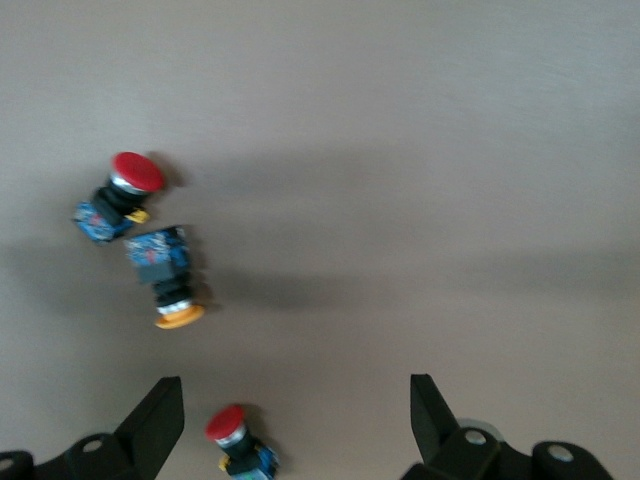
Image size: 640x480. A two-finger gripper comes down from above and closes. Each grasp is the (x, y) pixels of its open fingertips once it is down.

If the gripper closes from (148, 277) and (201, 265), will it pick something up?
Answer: Yes

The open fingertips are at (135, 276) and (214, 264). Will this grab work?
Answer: Yes

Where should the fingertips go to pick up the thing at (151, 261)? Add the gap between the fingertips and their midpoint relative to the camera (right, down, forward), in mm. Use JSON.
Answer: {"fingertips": [[148, 225], [204, 316]], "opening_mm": 90, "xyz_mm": [-124, 25, 328]}

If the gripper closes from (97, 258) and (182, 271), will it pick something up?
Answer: No

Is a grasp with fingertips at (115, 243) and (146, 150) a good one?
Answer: Yes

